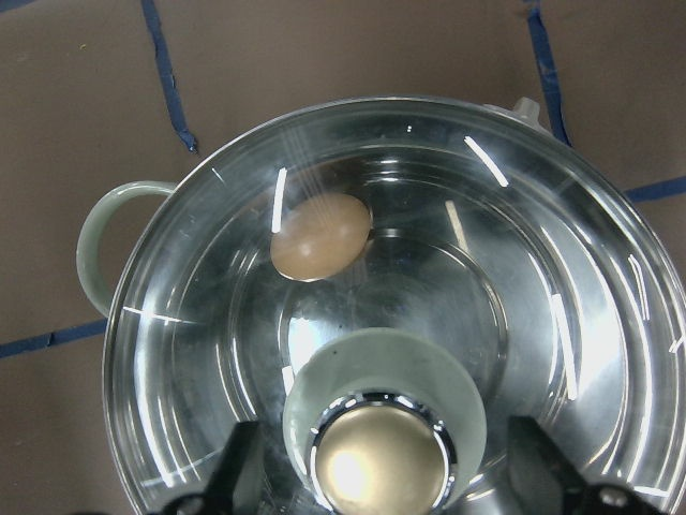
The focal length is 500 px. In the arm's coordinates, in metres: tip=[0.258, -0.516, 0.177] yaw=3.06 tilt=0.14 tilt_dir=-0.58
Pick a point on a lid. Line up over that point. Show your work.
Lid: pixel (487, 246)
Going straight down, the gripper lands at: (382, 440)
Gap right in the picture ≈ 0.050 m
Gap up in the picture ≈ 0.061 m
Picture right, in the arm's axes = (cos(yaw), sin(yaw)) = (cos(3.06), sin(3.06)) = (-0.997, 0.082)
Picture up, in the arm's axes = (-sin(yaw), cos(yaw)) = (-0.082, -0.997)
Move = gap right × picture right + gap up × picture up = 0.050 × (-0.997, 0.082) + 0.061 × (-0.082, -0.997) = (-0.055, -0.057) m
New position = tip + move = (0.258, -0.516) + (-0.055, -0.057) = (0.203, -0.573) m
Length of the move = √((-0.055)² + (-0.057)²) = 0.079 m
Already lined up (within 0.02 m)? 0.079 ≥ 0.02, so no
